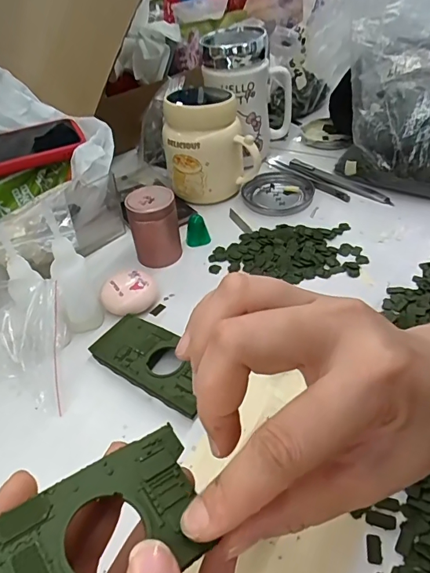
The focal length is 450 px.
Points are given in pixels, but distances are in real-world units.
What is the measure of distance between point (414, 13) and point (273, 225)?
0.854 ft

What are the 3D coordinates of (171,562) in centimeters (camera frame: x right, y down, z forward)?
(-1.3, 8.5, 13.9)

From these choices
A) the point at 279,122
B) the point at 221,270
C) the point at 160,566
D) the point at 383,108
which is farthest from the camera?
the point at 279,122

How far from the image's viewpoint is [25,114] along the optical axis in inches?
19.33

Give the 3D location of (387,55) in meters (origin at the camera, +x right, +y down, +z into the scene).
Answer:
(0.184, -0.245, 0.475)

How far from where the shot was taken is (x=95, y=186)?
42.8 cm

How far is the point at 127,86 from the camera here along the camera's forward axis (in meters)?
0.60

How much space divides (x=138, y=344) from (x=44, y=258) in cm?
11.2

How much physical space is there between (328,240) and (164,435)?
12.29 inches

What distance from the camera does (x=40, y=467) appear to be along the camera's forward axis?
29.2cm

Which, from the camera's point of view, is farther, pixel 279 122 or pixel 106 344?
pixel 279 122

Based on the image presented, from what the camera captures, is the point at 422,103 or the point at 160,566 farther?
the point at 422,103

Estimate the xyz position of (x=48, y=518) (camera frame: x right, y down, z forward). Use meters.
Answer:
(-0.054, 0.075, 0.146)

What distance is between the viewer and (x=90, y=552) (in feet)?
0.55

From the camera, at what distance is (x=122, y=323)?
36.3 centimetres

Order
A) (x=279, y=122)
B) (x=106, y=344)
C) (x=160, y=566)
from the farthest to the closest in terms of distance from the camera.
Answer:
1. (x=279, y=122)
2. (x=106, y=344)
3. (x=160, y=566)

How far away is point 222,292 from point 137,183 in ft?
1.35

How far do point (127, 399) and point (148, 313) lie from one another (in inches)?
3.39

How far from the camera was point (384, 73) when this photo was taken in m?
0.49

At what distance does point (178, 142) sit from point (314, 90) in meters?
0.31

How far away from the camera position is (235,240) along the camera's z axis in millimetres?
454

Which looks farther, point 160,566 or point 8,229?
point 8,229

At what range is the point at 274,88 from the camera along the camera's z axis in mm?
640
